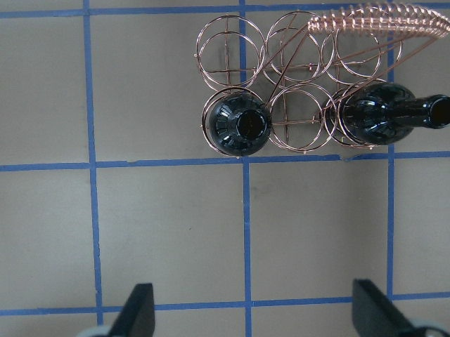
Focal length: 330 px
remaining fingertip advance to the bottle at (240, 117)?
Approximately 0.114 m.

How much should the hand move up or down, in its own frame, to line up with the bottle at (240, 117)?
Up 0.090 m.

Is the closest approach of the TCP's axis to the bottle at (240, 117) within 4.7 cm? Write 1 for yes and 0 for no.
0

